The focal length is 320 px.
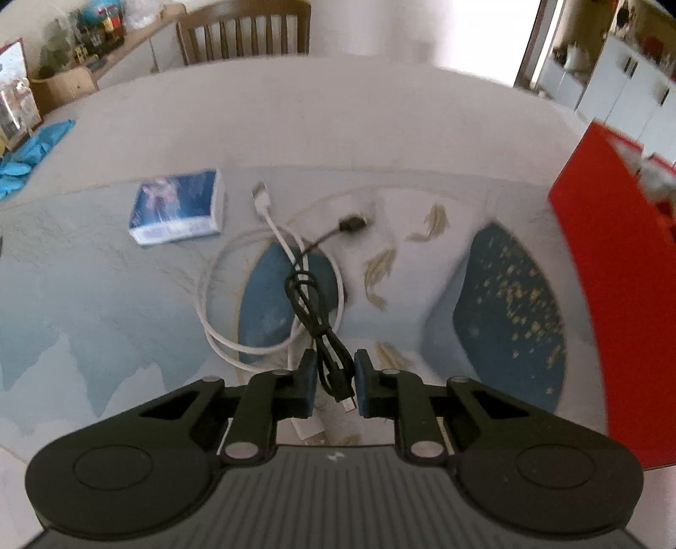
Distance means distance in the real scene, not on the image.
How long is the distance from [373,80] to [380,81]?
0.42 inches

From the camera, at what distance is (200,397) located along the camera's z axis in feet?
0.26

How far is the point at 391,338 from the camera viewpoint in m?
0.20

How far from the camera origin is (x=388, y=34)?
0.87 m

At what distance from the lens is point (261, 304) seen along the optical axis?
210mm

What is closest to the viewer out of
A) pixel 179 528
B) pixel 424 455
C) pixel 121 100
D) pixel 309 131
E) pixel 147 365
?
pixel 179 528

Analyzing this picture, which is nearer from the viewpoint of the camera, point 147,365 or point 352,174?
point 147,365

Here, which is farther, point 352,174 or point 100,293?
point 352,174

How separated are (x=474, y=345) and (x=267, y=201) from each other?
0.19 metres

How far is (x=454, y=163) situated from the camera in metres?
0.29

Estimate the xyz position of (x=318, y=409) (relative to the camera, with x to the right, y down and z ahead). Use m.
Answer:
(-0.010, 0.076, 0.178)

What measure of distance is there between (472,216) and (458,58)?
3.634ft

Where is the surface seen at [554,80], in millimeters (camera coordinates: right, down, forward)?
(1908, -1756, 1821)

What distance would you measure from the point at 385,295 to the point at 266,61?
434 mm

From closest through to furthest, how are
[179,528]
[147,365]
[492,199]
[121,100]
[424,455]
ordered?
[179,528], [424,455], [147,365], [492,199], [121,100]

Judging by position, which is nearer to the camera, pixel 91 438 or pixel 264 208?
pixel 91 438

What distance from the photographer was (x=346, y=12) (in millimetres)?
793

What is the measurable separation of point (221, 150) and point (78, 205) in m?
0.18

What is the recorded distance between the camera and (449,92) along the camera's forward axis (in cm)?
37.4

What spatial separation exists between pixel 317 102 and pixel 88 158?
1.019 feet

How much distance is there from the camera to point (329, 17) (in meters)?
0.81

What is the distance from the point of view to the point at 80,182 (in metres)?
0.28

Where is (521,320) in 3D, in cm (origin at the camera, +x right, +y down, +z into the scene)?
(14.0, 2.9, 20.9)
